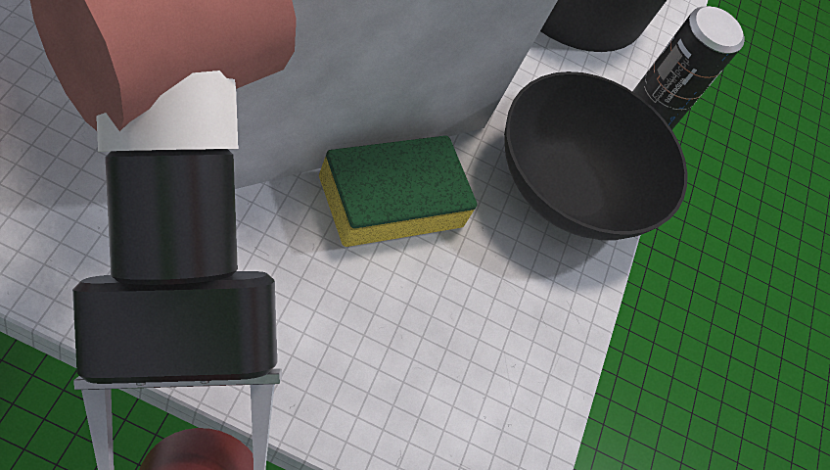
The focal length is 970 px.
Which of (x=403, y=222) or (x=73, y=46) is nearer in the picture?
(x=73, y=46)

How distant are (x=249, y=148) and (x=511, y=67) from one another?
0.758 feet

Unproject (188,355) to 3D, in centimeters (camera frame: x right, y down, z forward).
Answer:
(-12.0, 6.4, 51.2)

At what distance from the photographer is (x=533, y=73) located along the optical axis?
93.6cm

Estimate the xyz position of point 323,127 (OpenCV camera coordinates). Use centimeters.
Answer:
(-7.1, -8.4, 75.4)

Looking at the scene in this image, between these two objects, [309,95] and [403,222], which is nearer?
[309,95]

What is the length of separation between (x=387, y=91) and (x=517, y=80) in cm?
21.5

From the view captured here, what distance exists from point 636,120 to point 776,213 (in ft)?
4.541

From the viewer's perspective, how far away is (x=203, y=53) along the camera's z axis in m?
0.487

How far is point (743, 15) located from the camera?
245.7 centimetres

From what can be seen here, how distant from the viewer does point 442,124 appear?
0.840 meters

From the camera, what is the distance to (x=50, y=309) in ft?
2.237

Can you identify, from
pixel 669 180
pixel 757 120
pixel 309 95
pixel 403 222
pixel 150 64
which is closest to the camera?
pixel 150 64

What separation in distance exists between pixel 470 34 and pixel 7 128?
0.363m

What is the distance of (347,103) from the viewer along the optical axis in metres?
0.739

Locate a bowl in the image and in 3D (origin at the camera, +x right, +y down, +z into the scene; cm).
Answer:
(593,157), at (16.5, -7.2, 89.5)

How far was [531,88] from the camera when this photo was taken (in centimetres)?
85.0

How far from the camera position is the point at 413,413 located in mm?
720
